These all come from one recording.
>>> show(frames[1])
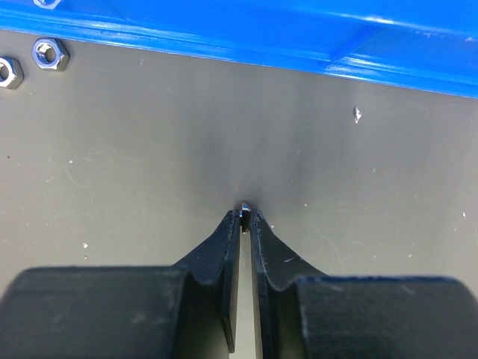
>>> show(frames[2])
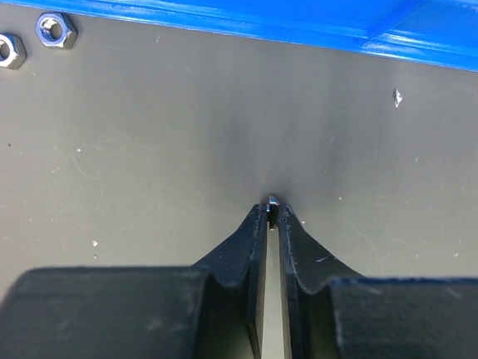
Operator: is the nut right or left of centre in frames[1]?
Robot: left
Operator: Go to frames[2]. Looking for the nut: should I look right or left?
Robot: left
